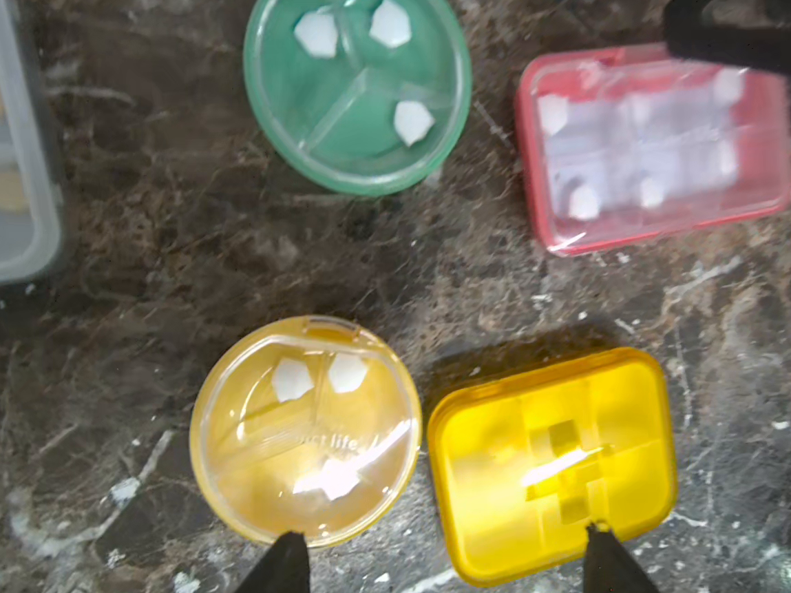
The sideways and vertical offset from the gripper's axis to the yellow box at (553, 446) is 4.2 cm to the right and 3.8 cm down.
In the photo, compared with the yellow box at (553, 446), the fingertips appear lower.
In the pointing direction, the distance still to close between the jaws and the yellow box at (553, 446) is 7.1 cm.
